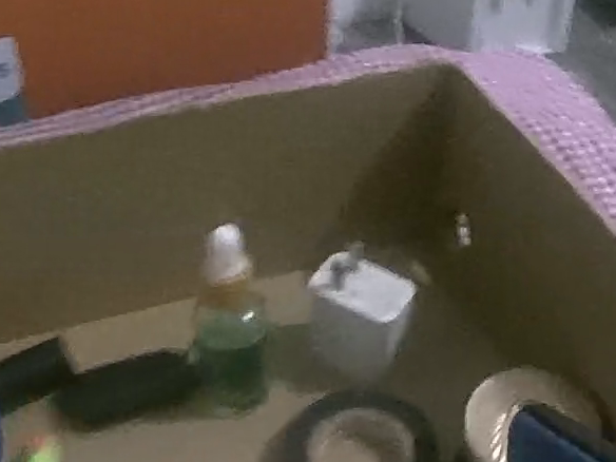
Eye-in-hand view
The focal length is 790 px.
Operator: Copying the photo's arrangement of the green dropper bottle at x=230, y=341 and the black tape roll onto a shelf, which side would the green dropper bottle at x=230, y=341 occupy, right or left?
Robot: Left
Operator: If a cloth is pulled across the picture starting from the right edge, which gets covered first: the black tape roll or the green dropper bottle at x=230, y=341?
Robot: The black tape roll
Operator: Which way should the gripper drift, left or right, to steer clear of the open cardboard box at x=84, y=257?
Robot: Right
